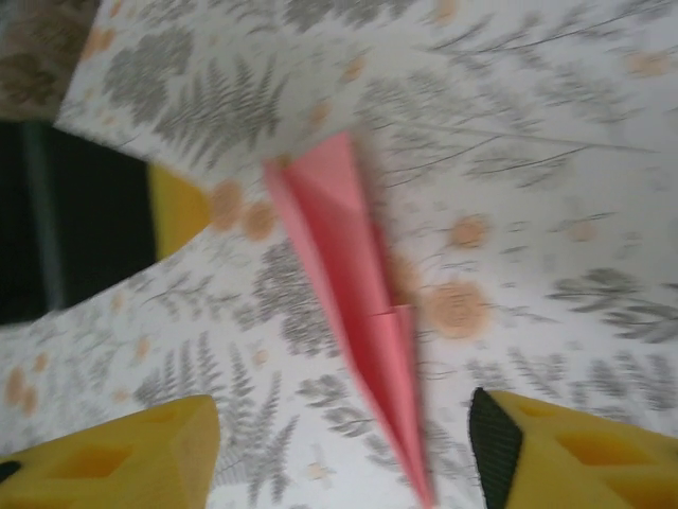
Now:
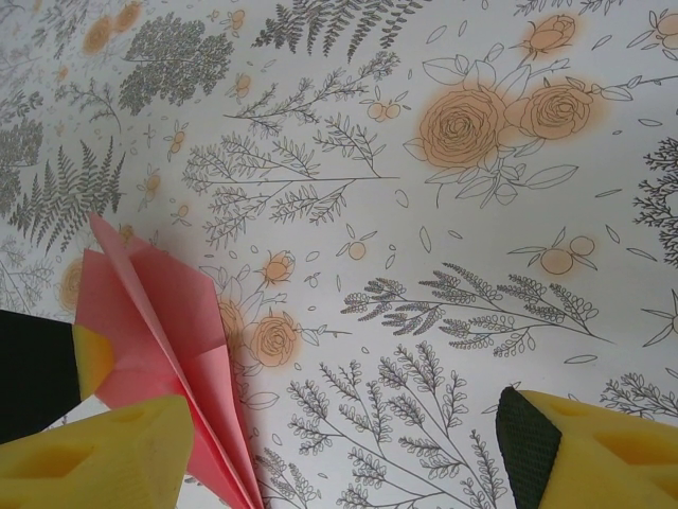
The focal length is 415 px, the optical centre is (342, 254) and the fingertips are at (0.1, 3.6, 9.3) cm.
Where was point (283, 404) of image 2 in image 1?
[458, 379]
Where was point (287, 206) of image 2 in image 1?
[489, 163]
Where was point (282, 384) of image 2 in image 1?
[459, 359]
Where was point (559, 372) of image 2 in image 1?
out of view
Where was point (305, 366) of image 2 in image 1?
[491, 346]
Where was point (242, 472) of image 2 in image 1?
[405, 439]
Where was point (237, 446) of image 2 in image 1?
[402, 415]
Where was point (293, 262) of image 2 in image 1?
[490, 229]
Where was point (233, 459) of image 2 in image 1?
[396, 424]
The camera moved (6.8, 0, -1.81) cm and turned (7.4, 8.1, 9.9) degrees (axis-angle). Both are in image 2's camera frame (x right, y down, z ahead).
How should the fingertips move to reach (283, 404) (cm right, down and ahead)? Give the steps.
Match in image 1: (458, 379)
Lens distortion: small
Without the rotation = (458, 379) rotated by (-7.4, -8.1, -9.9) degrees = (425, 417)
Disparity in x = 425 − 283 = 142 px
Pixels from centre = 425 − 342 = 83 px
Depth = (focal length × move right − pixels from centre × move ahead) ÷ disparity = (415 × 6.8 − 83 × (-1.81)) ÷ 142 = (2822 − (-150.23)) ÷ 142 = 2972.23 ÷ 142 = 20.9 cm
Right of the camera = (x − centre x) × depth ÷ focal length = (283 − 342) × 20.9 ÷ 415 = -3.0 cm
Down from the camera = (y − centre y) × depth ÷ focal length = (404 − 254) × 20.9 ÷ 415 = 7.6 cm
From the fingertips = (right, down, depth) − fingertips = (-3.0, 7.6, 20.9) − (0.1, 3.6, 9.3) = (-3.1, 4.0, 11.6) cm
Would closing now pinch that exact spot? no
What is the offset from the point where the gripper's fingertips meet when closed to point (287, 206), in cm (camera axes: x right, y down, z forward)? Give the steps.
Match in image 1: (489, 163)
Lens distortion: small
Without the rotation = (489, 163) rotated by (-7.4, -8.1, -9.9) degrees = (411, 202)
Disparity in x = 411 − 287 = 124 px
Pixels from centre = 411 − 342 = 69 px
Depth = (focal length × move right − pixels from centre × move ahead) ÷ disparity = (415 × 6.8 − 69 × (-1.81)) ÷ 124 = (2822 − (-124.89)) ÷ 124 = 2946.89 ÷ 124 = 23.8 cm
Right of the camera = (x − centre x) × depth ÷ focal length = (287 − 342) × 23.8 ÷ 415 = -3.2 cm
Down from the camera = (y − centre y) × depth ÷ focal length = (206 − 254) × 23.8 ÷ 415 = -2.8 cm
From the fingertips = (right, down, depth) − fingertips = (-3.2, -2.8, 23.8) − (0.1, 3.6, 9.3) = (-3.3, -6.4, 14.5) cm
Would closing now pinch that exact spot? no
